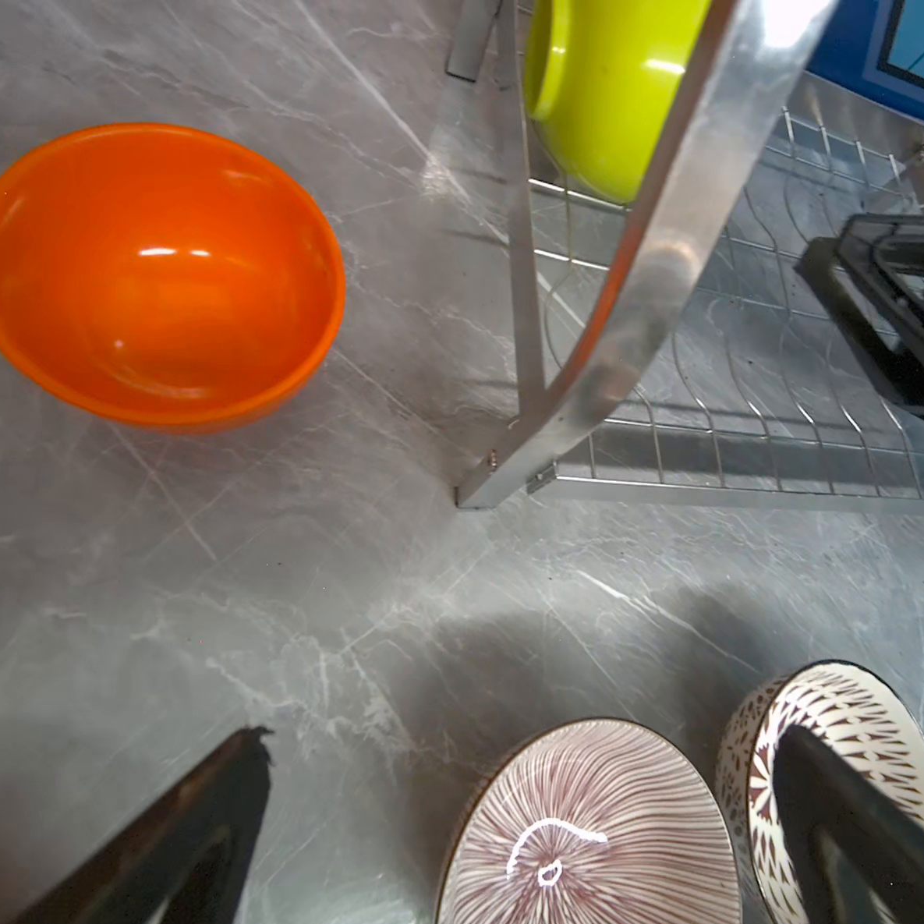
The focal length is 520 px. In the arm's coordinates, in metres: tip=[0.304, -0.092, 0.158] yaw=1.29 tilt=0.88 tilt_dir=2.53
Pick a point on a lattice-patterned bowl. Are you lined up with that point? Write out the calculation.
Lattice-patterned bowl: pixel (834, 699)
Where the gripper would land if it went straight down: (399, 702)
Offset right in the picture ≈ 0.206 m
Offset up in the picture ≈ -0.001 m
Picture right, in the arm's axes = (cos(yaw), sin(yaw)) = (cos(1.29), sin(1.29)) = (0.277, 0.961)
Picture up, in the arm's axes = (-sin(yaw), cos(yaw)) = (-0.961, 0.277)
Move = offset right × picture right + offset up × picture up = 0.206 × (0.277, 0.961) + (-0.001) × (-0.961, 0.277) = (0.058, 0.198) m
Goal = tip + move = (0.304, -0.092) + (0.058, 0.198) = (0.362, 0.106) m
Distance to move = √(0.058² + 0.198²) = 0.206 m
Lined up (within 0.02 m)? 0.206 ≥ 0.02, so no
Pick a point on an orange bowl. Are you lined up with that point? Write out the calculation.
Orange bowl: pixel (154, 261)
Where the gripper would land if it went straight down: (399, 702)
Offset right in the picture ≈ -0.112 m
Offset up in the picture ≈ 0.155 m
Picture right, in the arm's axes = (cos(yaw), sin(yaw)) = (cos(1.29), sin(1.29)) = (0.277, 0.961)
Picture up, in the arm's axes = (-sin(yaw), cos(yaw)) = (-0.961, 0.277)
Move = offset right × picture right + offset up × picture up = -0.112 × (0.277, 0.961) + 0.155 × (-0.961, 0.277) = (-0.180, -0.065) m
Goal = tip + move = (0.304, -0.092) + (-0.180, -0.065) = (0.124, -0.157) m
Distance to move = √((-0.180)² + (-0.065)²) = 0.191 m
Lined up (within 0.02 m)? 0.191 ≥ 0.02, so no
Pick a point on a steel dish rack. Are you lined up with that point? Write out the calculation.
Steel dish rack: pixel (694, 394)
Where the gripper would land if it went straight down: (399, 702)
Offset right in the picture ≈ 0.168 m
Offset up in the picture ≈ 0.163 m
Picture right, in the arm's axes = (cos(yaw), sin(yaw)) = (cos(1.29), sin(1.29)) = (0.277, 0.961)
Picture up, in the arm's axes = (-sin(yaw), cos(yaw)) = (-0.961, 0.277)
Move = offset right × picture right + offset up × picture up = 0.168 × (0.277, 0.961) + 0.163 × (-0.961, 0.277) = (-0.110, 0.207) m
Goal = tip + move = (0.304, -0.092) + (-0.110, 0.207) = (0.194, 0.115) m
Distance to move = √((-0.110)² + 0.207²) = 0.234 m
Lined up (within 0.02 m)? 0.234 ≥ 0.02, so no
